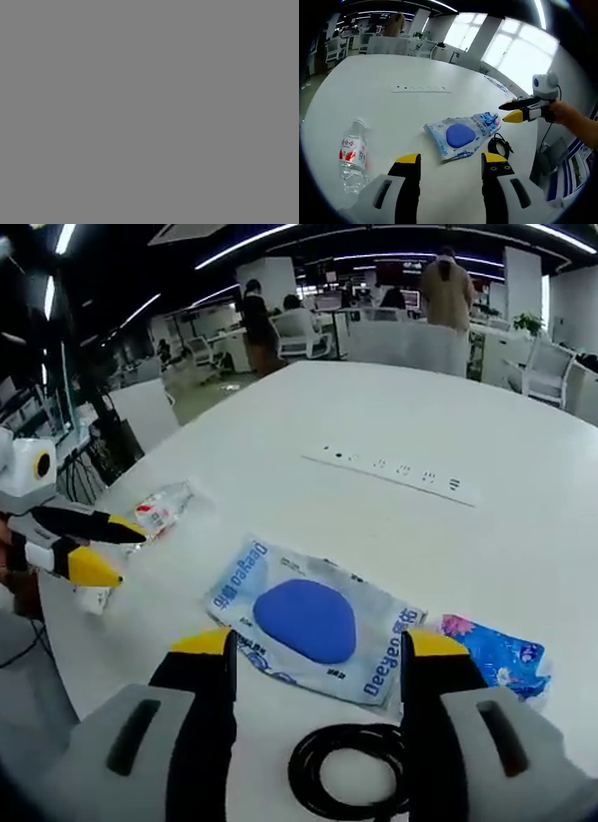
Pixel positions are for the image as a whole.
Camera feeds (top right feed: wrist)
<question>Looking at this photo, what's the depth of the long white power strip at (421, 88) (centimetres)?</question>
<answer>41.4 centimetres</answer>
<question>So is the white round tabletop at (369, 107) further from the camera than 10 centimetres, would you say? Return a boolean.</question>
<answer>True</answer>
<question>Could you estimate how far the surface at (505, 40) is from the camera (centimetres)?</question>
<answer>185.3 centimetres</answer>
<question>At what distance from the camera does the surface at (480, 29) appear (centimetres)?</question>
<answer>226.2 centimetres</answer>
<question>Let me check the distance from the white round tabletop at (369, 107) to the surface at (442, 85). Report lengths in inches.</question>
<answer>15.2 inches</answer>
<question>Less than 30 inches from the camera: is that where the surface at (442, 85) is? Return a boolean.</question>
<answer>True</answer>
